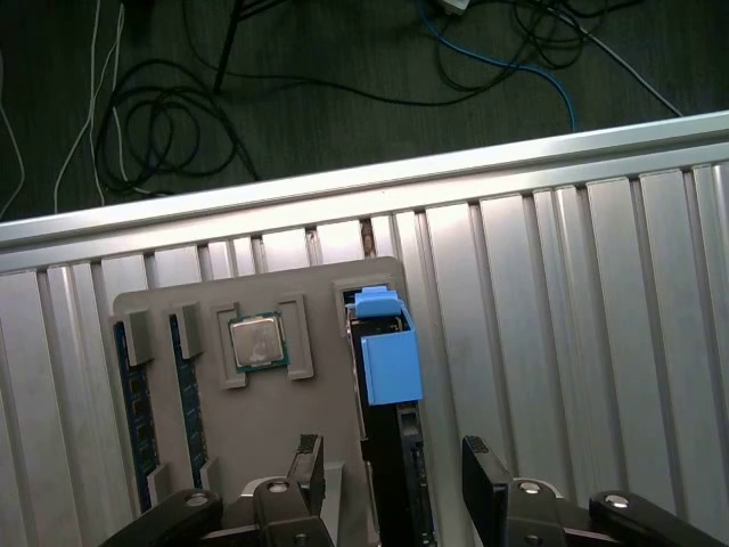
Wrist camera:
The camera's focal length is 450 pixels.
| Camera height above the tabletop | 0.327 meters |
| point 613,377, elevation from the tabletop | 0.000 meters |
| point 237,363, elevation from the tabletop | 0.019 meters |
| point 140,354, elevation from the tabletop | 0.024 meters |
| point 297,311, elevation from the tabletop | 0.018 meters |
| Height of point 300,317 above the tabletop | 0.019 meters |
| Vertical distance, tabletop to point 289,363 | 0.017 meters |
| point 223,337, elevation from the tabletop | 0.016 meters |
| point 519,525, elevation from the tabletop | 0.238 meters |
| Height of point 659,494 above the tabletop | 0.000 meters |
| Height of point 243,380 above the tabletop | 0.019 meters |
